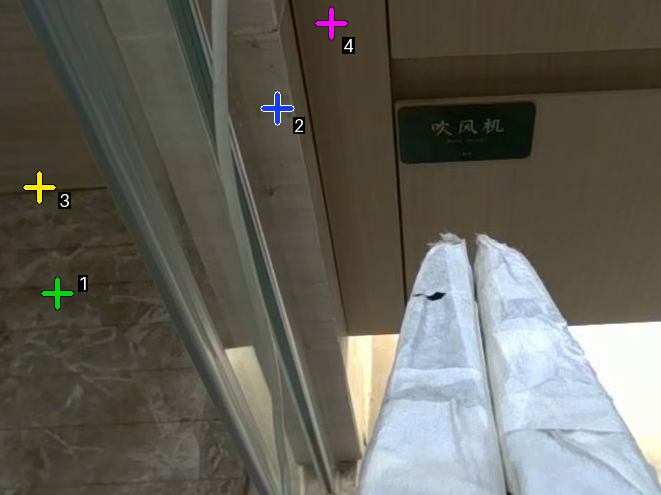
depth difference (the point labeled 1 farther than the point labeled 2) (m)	0.599
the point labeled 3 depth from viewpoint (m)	1.197
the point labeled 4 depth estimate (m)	0.436
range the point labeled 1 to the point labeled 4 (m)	0.736
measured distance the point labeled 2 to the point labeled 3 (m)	0.896
